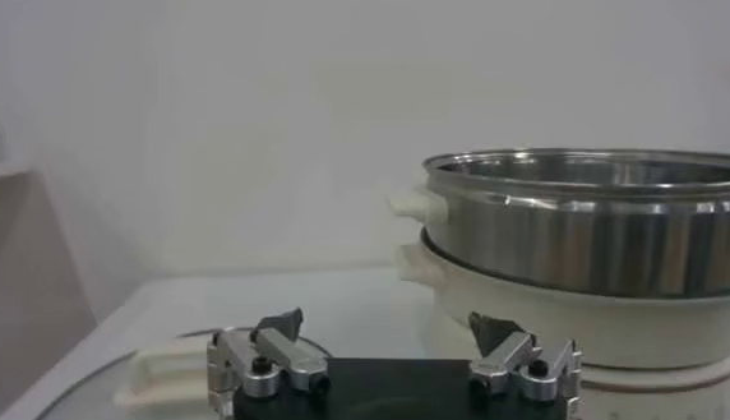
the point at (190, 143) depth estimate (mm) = 693
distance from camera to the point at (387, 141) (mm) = 713
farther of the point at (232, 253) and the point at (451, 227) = point at (232, 253)
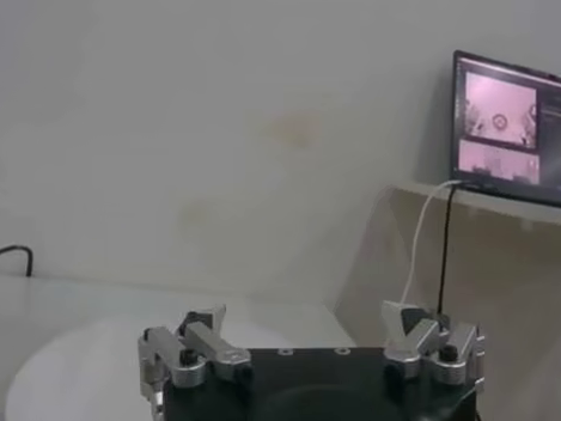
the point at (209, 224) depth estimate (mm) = 712
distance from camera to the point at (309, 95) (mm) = 721
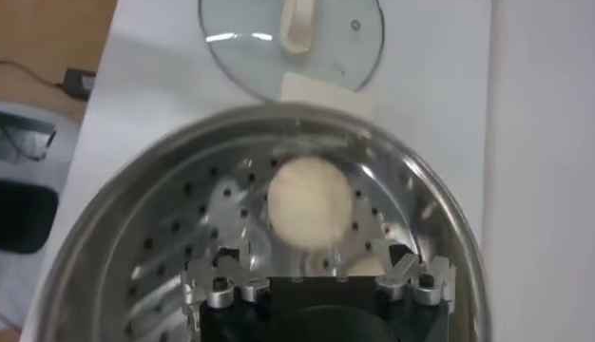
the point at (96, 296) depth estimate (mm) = 230
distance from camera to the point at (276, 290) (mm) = 155
